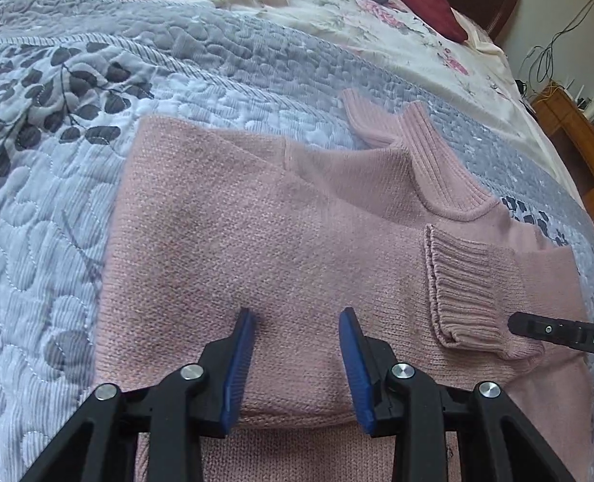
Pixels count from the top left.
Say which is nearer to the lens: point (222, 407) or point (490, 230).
Point (222, 407)
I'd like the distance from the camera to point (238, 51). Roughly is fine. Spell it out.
Twenty-five centimetres
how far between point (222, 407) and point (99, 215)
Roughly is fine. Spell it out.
Eleven centimetres
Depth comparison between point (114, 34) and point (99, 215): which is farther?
Point (114, 34)
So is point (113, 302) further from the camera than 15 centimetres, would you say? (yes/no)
No
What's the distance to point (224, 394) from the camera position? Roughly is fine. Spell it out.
Seven centimetres
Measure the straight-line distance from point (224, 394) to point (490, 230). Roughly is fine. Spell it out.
Thirty centimetres
